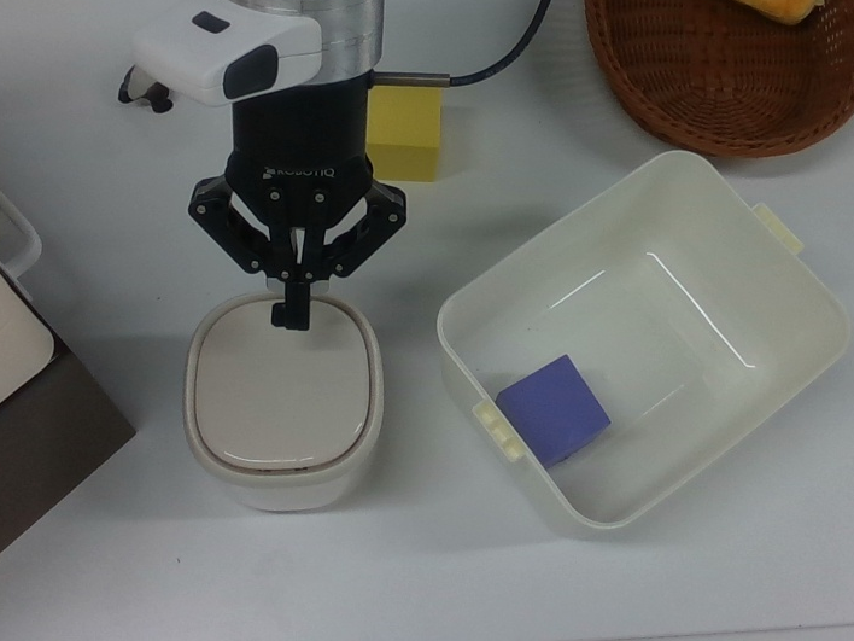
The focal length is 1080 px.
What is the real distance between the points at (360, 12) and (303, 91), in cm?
5.5
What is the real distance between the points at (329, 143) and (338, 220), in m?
0.066
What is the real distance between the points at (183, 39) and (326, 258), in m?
0.180
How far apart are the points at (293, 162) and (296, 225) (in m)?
0.063
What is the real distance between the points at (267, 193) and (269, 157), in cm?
3.6
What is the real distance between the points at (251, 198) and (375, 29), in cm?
12.8
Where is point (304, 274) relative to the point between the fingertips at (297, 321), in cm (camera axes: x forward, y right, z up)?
-3.4, 0.8, 3.2
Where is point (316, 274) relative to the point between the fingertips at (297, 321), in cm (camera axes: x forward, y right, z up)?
-3.4, 1.5, 3.2
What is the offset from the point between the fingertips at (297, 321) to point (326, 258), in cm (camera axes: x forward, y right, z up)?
-3.1, 2.0, 4.1
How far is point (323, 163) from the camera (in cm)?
57.5
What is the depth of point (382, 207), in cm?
62.4
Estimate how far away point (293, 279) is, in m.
0.648
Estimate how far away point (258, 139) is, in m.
0.569
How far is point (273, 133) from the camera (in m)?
0.563
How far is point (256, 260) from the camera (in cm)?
63.4
